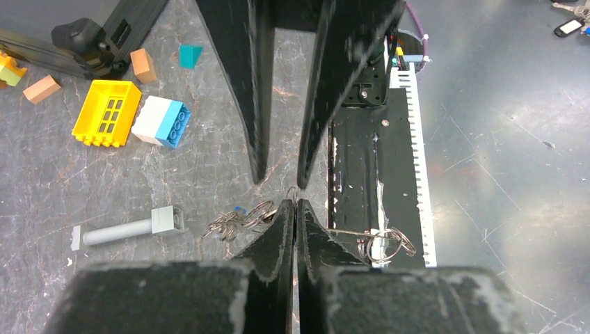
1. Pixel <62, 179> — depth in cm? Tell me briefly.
From the lens, pixel <62, 179> is about 44.9 cm away.
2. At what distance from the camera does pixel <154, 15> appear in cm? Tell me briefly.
From the lens, pixel <154, 15> is about 53.8 cm away.
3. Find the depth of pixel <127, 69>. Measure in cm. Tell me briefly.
From where the picture was taken, pixel <127, 69> is about 51.0 cm away.
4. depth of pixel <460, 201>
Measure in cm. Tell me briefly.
From where the picture was taken, pixel <460, 201> is about 39.5 cm away.
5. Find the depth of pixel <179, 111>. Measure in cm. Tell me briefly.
From where the picture was taken, pixel <179, 111> is about 45.8 cm away.
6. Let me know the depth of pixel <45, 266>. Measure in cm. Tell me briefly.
Pixel <45, 266> lies at roughly 40.4 cm from the camera.
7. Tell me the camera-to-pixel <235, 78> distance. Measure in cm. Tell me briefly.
Measured from the camera, pixel <235, 78> is 10.6 cm away.
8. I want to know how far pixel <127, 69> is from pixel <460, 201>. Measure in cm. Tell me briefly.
Taking depth into account, pixel <127, 69> and pixel <460, 201> are 56.1 cm apart.
